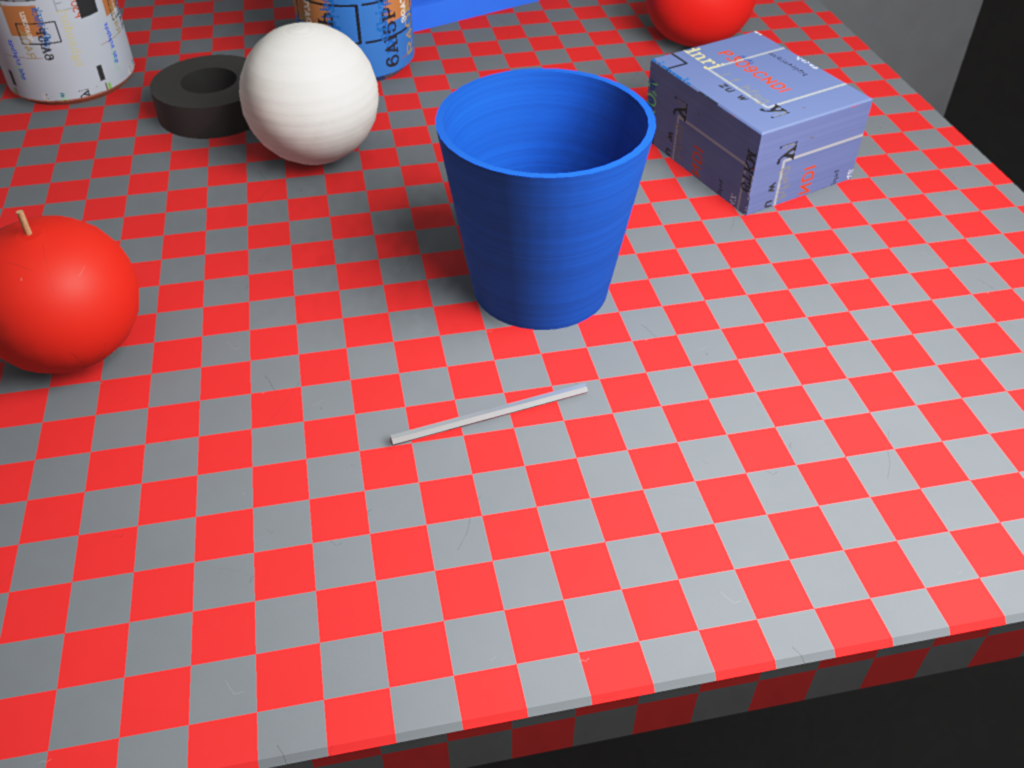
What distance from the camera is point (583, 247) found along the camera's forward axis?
1.291 feet

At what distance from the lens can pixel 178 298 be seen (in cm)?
44.5

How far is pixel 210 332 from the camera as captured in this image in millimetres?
428

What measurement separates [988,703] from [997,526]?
0.842 m

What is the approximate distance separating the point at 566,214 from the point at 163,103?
0.286 metres

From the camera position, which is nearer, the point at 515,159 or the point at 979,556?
the point at 979,556

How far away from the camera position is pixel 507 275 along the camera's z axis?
407mm

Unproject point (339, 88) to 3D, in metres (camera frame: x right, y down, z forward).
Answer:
(-0.086, -0.147, 0.482)

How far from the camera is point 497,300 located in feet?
1.390

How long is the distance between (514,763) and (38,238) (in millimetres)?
801

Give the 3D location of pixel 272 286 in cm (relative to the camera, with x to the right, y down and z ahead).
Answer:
(-11.2, -4.5, 45.1)

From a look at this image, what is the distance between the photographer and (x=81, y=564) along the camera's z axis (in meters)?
0.339

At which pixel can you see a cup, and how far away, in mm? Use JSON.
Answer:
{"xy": [542, 219], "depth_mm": 377}

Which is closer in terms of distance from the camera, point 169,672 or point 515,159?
point 169,672

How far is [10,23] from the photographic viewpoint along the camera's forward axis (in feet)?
1.766

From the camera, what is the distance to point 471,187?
37.9 cm

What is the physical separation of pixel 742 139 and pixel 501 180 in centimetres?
16.5

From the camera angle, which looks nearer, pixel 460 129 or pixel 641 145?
pixel 641 145
